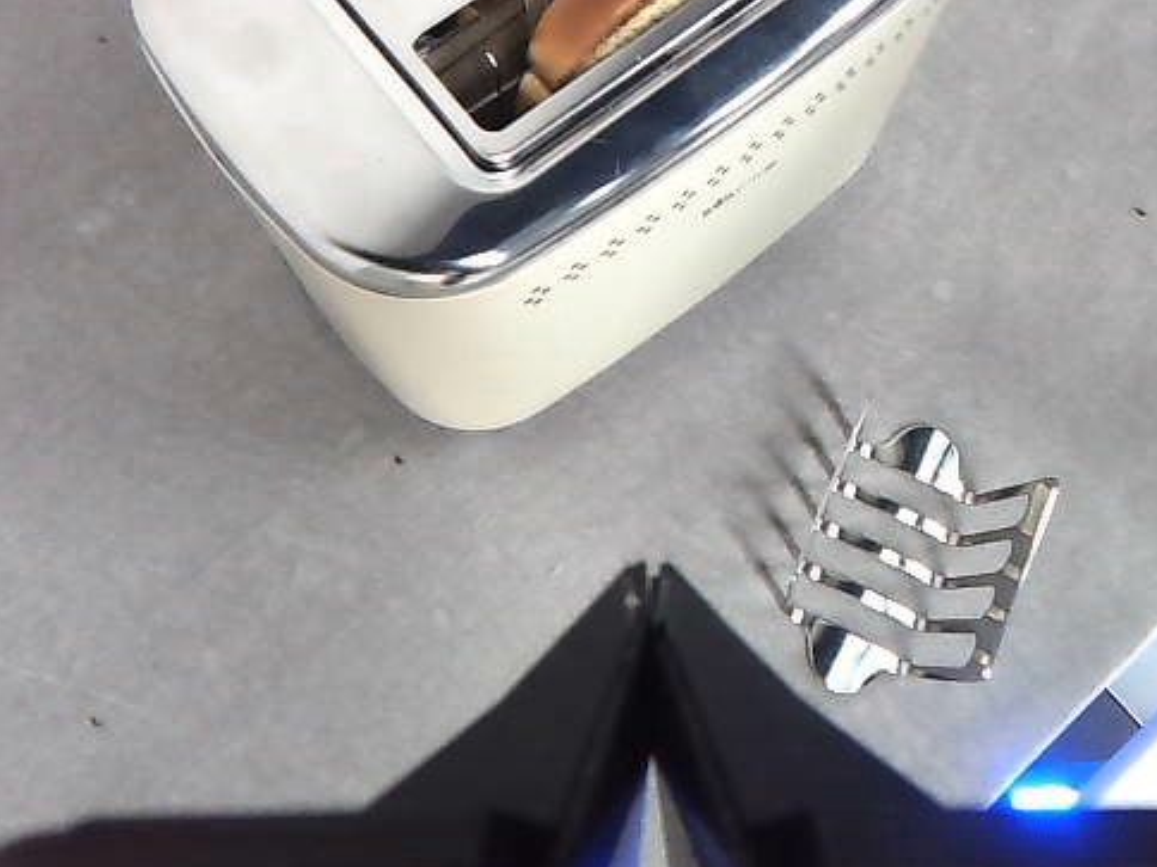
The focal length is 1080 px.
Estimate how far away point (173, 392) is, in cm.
45.2
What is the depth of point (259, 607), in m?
0.429
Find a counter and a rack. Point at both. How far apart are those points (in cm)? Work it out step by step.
Counter: pixel (151, 526), depth ≈ 43.6 cm
Rack: pixel (919, 560), depth ≈ 44.8 cm
Gap across the image ≈ 31.0 cm
Depth gap = 44.8 - 43.6 = 1.2 cm
Total distance = √(gap across the image² + depth gap²) = √(31.0² + 1.2²) = 31.0 cm
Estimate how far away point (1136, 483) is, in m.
0.464
